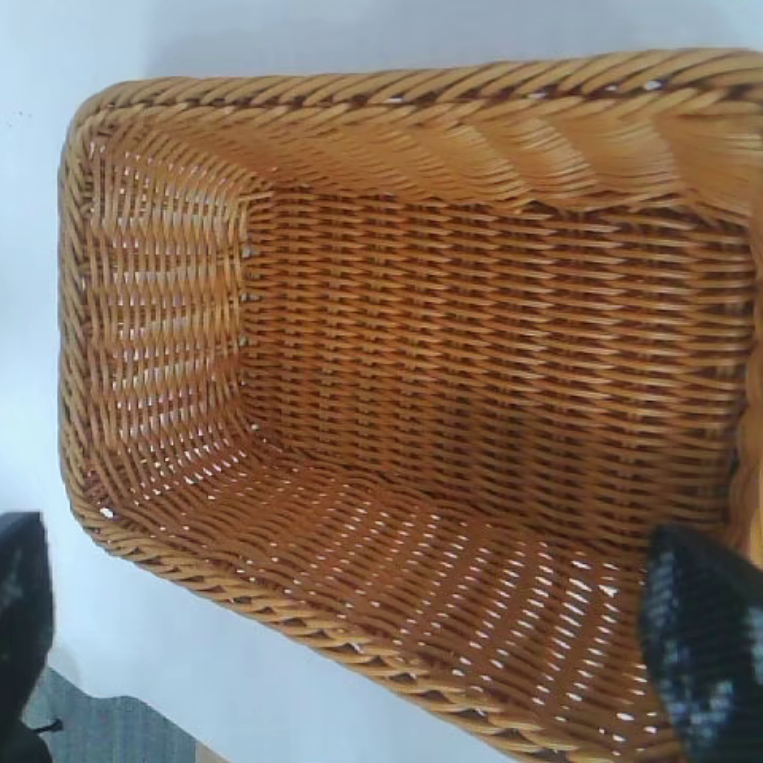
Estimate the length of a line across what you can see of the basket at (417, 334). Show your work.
Actual size ≈ 18.8 cm
Edges: (455, 70), (455, 722)
Apparent size = 722 − 70 = 652 px
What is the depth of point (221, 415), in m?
0.388
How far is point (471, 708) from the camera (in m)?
0.237
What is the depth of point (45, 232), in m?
0.503
